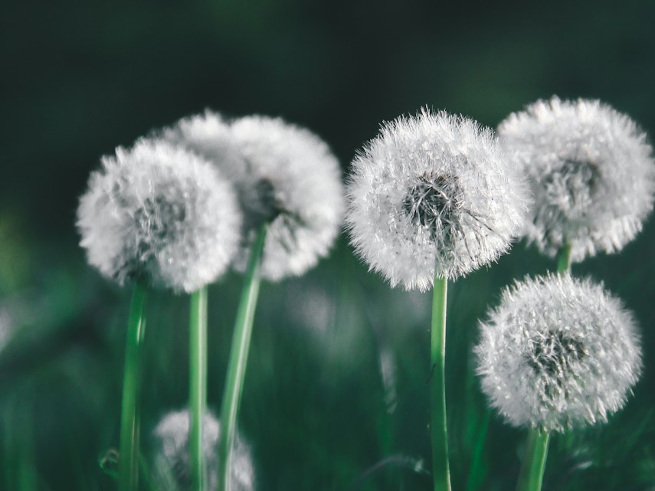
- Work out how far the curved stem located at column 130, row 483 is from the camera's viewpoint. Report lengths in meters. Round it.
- Close to 0.35 m.
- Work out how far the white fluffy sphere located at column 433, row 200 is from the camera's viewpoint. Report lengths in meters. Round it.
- Close to 0.34 m.
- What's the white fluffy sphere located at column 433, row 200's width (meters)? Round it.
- 0.04 m or so.
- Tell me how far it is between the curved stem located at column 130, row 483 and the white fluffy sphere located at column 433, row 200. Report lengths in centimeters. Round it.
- About 11 cm apart.
